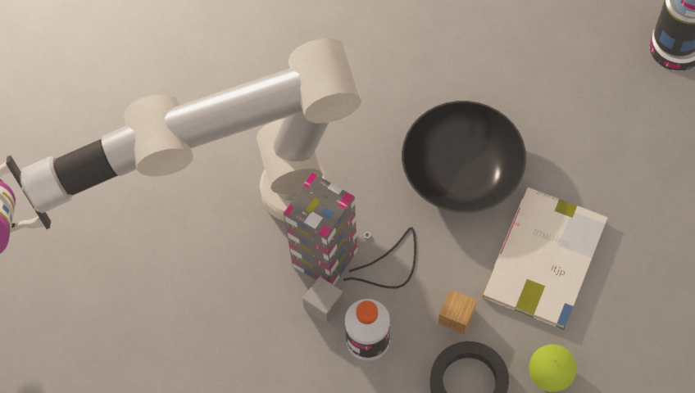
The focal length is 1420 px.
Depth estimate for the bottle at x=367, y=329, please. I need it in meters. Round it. 1.9 meters.
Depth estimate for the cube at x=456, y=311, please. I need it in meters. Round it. 2.0 meters.
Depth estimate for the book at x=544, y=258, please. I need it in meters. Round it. 2.1 meters.
